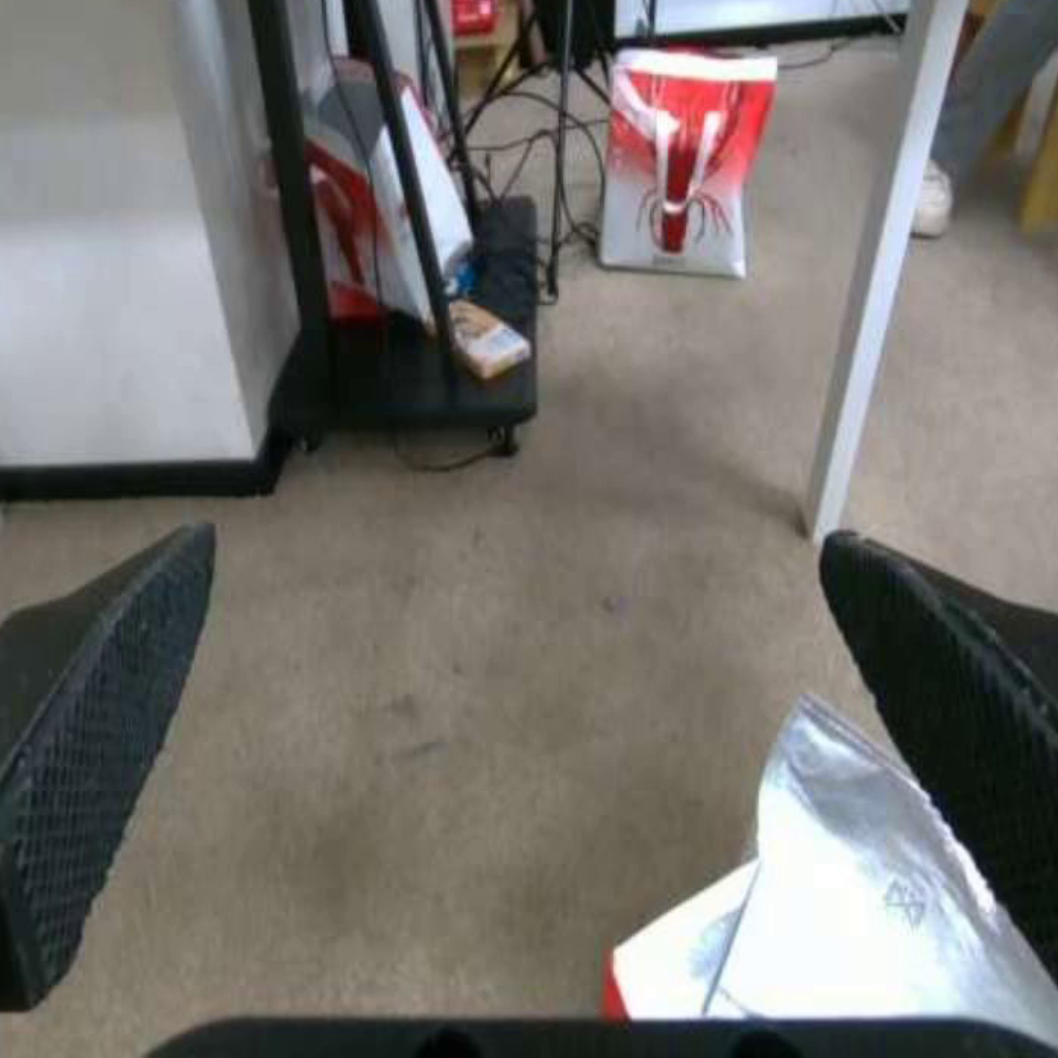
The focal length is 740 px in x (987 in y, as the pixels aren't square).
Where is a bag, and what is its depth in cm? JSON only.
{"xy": [689, 114], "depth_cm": 133.5}
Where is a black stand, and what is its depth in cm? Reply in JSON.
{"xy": [390, 377], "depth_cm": 116.3}
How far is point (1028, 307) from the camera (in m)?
1.299
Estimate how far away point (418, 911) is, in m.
0.683
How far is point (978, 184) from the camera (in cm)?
167.6
